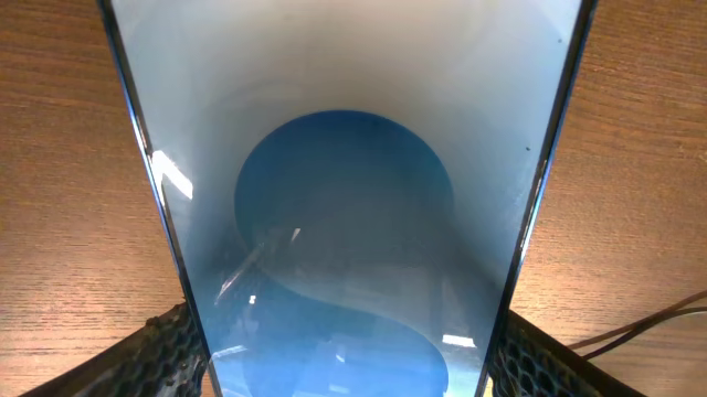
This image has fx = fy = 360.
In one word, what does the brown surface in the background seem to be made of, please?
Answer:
Wood
Camera distance of the point at (462, 135)? Round it. Answer in a sentence.
Answer:
The distance between the camera and the point at (462, 135) comes out to 6 centimetres.
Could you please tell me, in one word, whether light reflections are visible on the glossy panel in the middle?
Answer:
Yes
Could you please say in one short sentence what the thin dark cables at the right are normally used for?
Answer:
They are normally used to carry electrical power or signals.
